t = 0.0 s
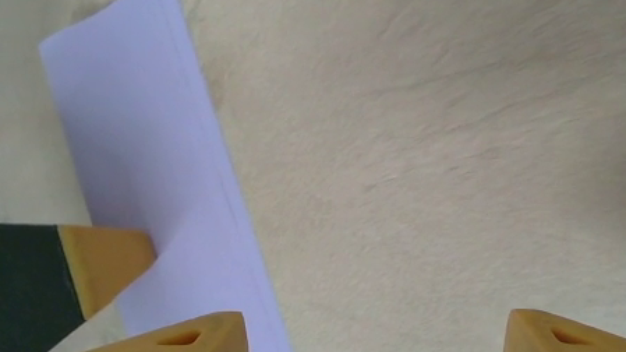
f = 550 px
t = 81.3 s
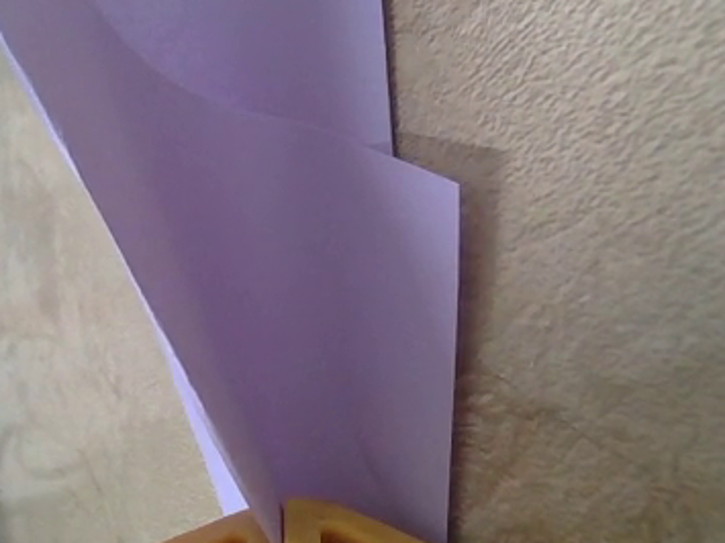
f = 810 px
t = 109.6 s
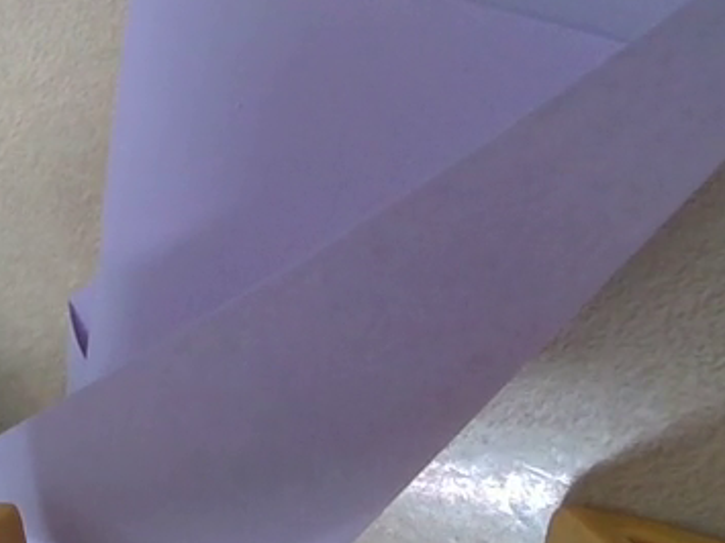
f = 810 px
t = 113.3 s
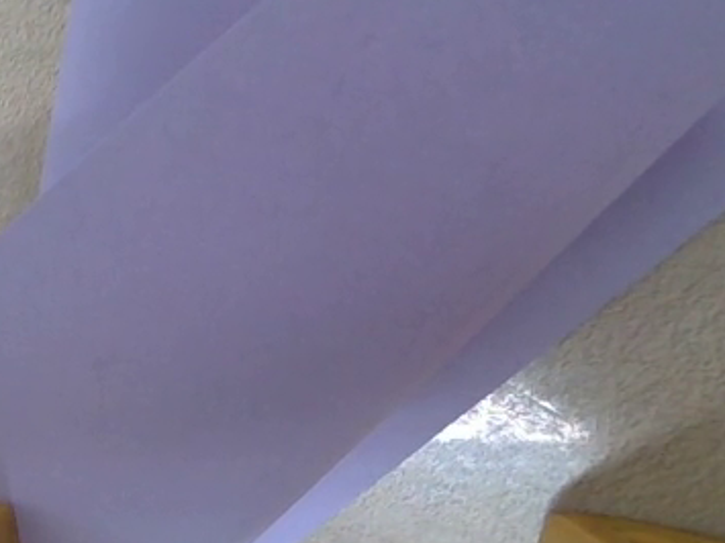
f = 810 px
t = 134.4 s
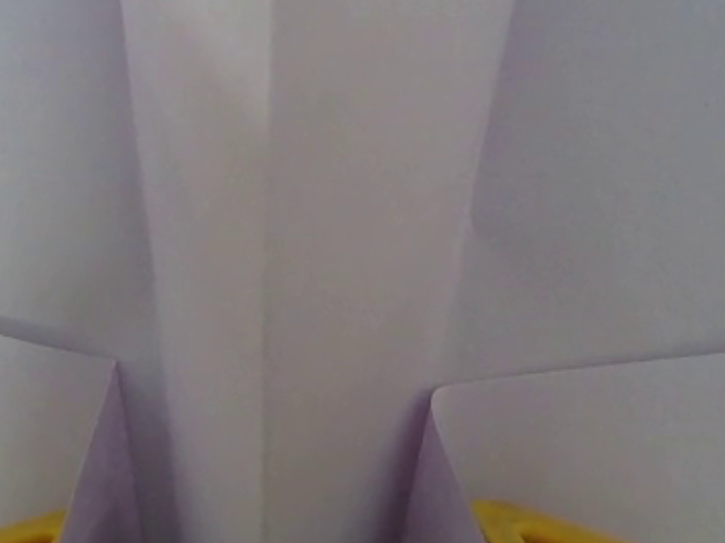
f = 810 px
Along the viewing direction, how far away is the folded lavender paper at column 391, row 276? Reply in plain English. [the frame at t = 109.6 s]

Relative to the camera, the folded lavender paper at column 391, row 276 sits at a depth of 3.2 inches.

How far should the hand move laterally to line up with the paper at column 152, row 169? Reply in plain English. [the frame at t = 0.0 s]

The side offset from the fingertips to the paper at column 152, row 169 works out to 3.9 inches to the left.

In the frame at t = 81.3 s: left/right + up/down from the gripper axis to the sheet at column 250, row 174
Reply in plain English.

To center the sheet at column 250, row 174 on the tool axis, the gripper moves 0.2 inches to the left and 1.6 inches up.

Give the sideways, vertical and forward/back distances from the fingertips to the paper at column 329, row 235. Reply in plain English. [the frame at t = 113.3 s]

In the tool frame, the paper at column 329, row 235 is offset from the fingertips by 0.1 inches to the right, 1.6 inches up and 0.0 inches back.

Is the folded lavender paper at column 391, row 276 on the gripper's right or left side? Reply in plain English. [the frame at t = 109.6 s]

Compared with the jaws, the folded lavender paper at column 391, row 276 is off to the right.

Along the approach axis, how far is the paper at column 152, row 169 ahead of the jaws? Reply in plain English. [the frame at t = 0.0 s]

The approach-axis offset between the TCP and the paper at column 152, row 169 is 5.4 inches.

